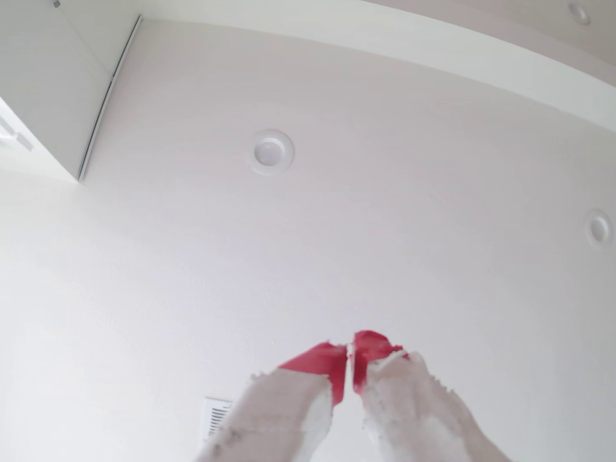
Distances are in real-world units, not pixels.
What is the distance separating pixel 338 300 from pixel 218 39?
743mm

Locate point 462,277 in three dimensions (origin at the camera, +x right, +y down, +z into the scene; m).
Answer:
(0.364, 0.108, 1.198)

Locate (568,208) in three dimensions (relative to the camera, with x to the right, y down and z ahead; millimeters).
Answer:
(695, -64, 1256)

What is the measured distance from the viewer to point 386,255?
1199 mm

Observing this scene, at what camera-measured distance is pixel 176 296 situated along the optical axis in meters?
1.16

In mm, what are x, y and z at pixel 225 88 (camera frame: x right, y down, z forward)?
(-207, -359, 1272)

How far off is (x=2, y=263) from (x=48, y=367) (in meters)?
0.30

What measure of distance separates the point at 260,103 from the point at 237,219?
298mm

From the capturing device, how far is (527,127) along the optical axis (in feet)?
4.27

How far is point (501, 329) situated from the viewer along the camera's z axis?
1.18m

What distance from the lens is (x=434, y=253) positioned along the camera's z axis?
120.6 centimetres

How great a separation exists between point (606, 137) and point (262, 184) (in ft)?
3.35

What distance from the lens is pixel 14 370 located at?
3.580 ft

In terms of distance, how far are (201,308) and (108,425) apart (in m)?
0.37

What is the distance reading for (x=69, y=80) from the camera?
0.94 metres

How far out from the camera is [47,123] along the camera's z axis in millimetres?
902

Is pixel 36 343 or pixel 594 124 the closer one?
pixel 36 343

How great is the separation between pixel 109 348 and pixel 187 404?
0.22 meters

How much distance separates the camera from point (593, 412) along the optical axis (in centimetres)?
113.7
